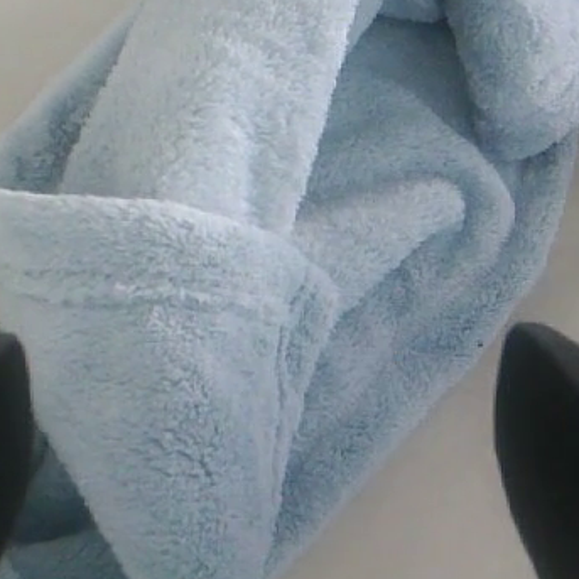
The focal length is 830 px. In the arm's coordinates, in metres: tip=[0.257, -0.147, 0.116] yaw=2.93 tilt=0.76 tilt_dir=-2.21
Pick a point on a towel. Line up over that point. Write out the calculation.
Towel: at (270, 216)
Where the gripper would land: (153, 446)
Gap right in the image ≈ 0.034 m
Gap up in the image ≈ 0.061 m
Image right, in the arm's axes = (cos(yaw), sin(yaw)) = (cos(2.93), sin(2.93)) = (-0.978, 0.210)
Image up, in the arm's axes = (-sin(yaw), cos(yaw)) = (-0.210, -0.978)
Move = gap right × image right + gap up × image up = 0.034 × (-0.978, 0.210) + 0.061 × (-0.210, -0.978) = (-0.046, -0.053) m
Goal = tip + move = (0.257, -0.147) + (-0.046, -0.053) = (0.211, -0.200) m
Length of the move = √((-0.046)² + (-0.053)²) = 0.070 m
Lined up to begin with (within 0.02 m)? 0.070 ≥ 0.02, so no
